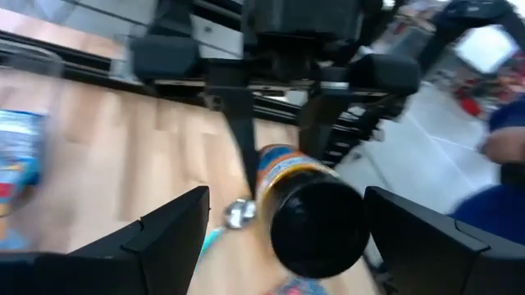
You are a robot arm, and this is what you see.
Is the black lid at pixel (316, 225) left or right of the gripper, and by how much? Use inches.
right 0.4
